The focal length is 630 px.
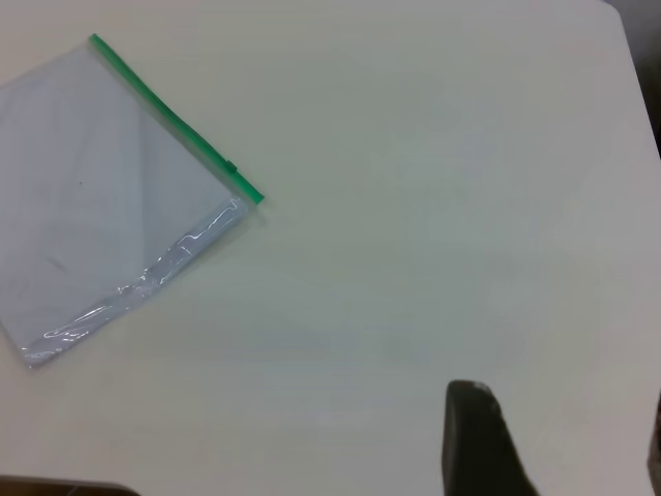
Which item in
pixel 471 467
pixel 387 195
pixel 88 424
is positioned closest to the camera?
pixel 471 467

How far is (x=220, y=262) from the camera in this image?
21.05 inches

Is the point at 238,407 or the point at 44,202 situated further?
the point at 44,202

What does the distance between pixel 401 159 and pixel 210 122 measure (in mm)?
190

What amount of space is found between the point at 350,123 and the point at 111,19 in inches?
11.90

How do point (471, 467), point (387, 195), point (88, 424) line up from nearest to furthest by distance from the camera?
point (471, 467)
point (88, 424)
point (387, 195)

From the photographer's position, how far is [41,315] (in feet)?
1.692

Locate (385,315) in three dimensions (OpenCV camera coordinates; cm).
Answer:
(4.9, 5.0, 50.5)

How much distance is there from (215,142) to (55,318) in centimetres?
21.5

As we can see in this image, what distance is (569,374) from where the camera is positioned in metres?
0.476

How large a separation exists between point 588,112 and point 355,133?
22.4cm

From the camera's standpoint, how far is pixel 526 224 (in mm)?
546

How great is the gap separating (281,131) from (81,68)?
0.748ft

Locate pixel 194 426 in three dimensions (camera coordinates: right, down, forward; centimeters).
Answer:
(-9.6, 12.7, 46.4)

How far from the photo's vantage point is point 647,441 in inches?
17.73

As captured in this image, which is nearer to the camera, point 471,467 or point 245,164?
point 471,467

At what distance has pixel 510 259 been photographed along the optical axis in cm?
52.8

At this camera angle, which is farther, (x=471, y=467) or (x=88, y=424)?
(x=88, y=424)

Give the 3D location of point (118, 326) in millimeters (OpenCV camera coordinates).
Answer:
(-166, 59, 508)

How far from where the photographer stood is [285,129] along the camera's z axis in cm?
60.9

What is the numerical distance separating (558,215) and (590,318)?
99mm

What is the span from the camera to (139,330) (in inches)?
19.90

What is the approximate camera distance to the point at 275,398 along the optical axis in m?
0.472
